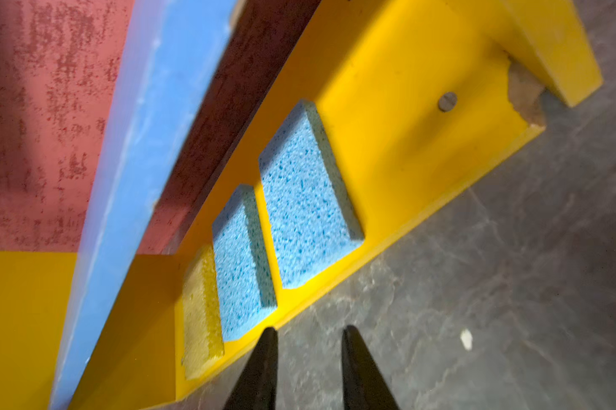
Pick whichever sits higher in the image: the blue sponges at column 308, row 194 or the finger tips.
the blue sponges at column 308, row 194
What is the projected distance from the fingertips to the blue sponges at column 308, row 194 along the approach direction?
approx. 11.4 cm
